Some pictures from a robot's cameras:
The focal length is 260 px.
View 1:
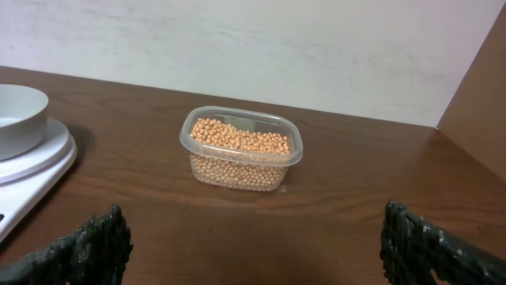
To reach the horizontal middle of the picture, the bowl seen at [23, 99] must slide right.
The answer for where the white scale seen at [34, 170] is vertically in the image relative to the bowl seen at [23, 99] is down.
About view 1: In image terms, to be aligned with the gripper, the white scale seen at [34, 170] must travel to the right.
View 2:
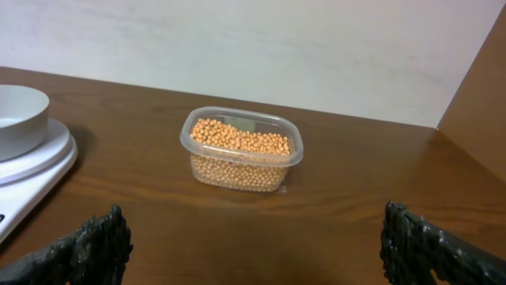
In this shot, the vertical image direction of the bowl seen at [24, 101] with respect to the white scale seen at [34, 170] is up.
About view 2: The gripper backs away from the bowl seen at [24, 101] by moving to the right.
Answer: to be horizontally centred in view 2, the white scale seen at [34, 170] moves right.
